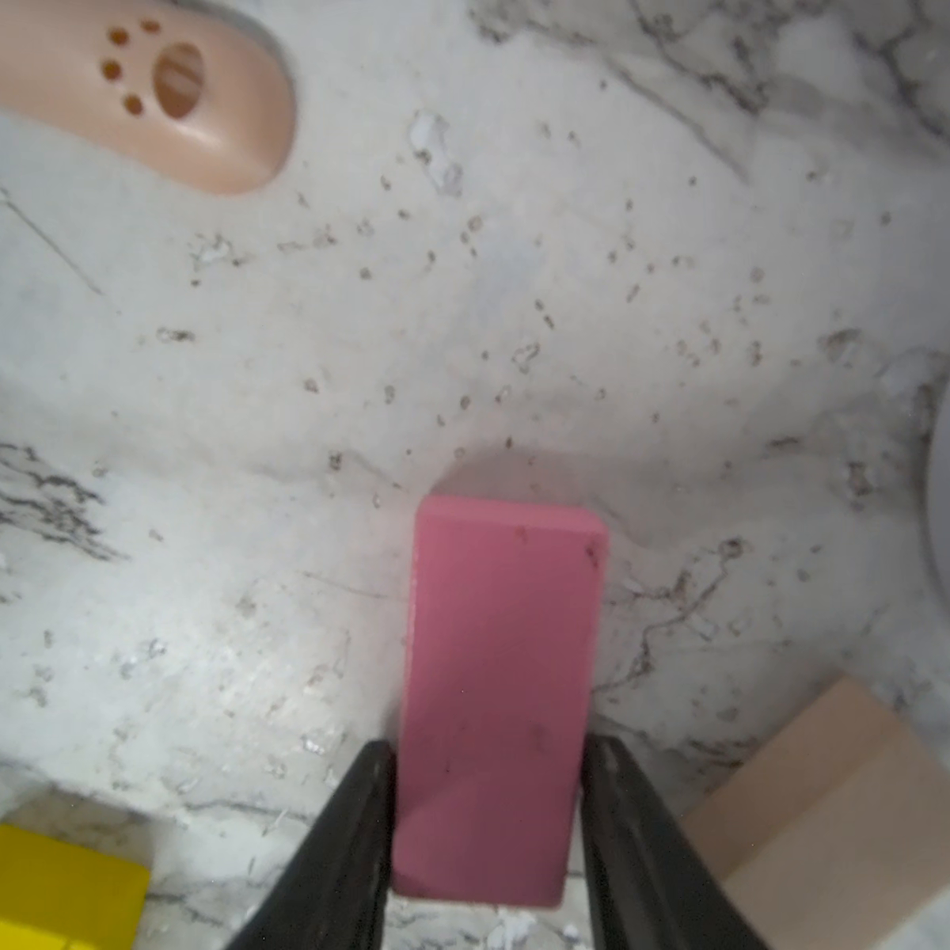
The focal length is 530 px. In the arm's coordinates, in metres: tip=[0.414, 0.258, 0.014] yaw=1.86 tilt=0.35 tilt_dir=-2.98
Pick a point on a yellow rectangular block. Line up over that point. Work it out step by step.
Yellow rectangular block: at (28, 892)
Going straight down, the gripper lands at: (481, 776)
Gap right in the image ≈ -0.078 m
Gap up in the image ≈ -0.016 m
Image right, in the arm's axes = (cos(yaw), sin(yaw)) = (cos(1.86), sin(1.86)) = (-0.285, 0.958)
Image up, in the arm's axes = (-sin(yaw), cos(yaw)) = (-0.958, -0.285)
Move = gap right × image right + gap up × image up = -0.078 × (-0.285, 0.958) + (-0.016) × (-0.958, -0.285) = (0.038, -0.070) m
New position = tip + move = (0.414, 0.258) + (0.038, -0.070) = (0.452, 0.188) m
Length of the move = √(0.038² + (-0.070)²) = 0.080 m
Lined up before moving (within 0.02 m)? 0.080 ≥ 0.02, so no
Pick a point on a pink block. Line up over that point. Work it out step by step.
Pink block: at (509, 565)
Going straight down, the gripper lands at: (481, 776)
Gap right in the image ≈ 0.003 m
Gap up in the image ≈ 0.041 m
Image right, in the arm's axes = (cos(yaw), sin(yaw)) = (cos(1.86), sin(1.86)) = (-0.285, 0.958)
Image up, in the arm's axes = (-sin(yaw), cos(yaw)) = (-0.958, -0.285)
Move = gap right × image right + gap up × image up = 0.003 × (-0.285, 0.958) + 0.041 × (-0.958, -0.285) = (-0.040, -0.009) m
New position = tip + move = (0.414, 0.258) + (-0.040, -0.009) = (0.374, 0.249) m
Length of the move = √((-0.040)² + (-0.009)²) = 0.041 m
Lined up before moving (within 0.02 m)? 0.041 ≥ 0.02, so no
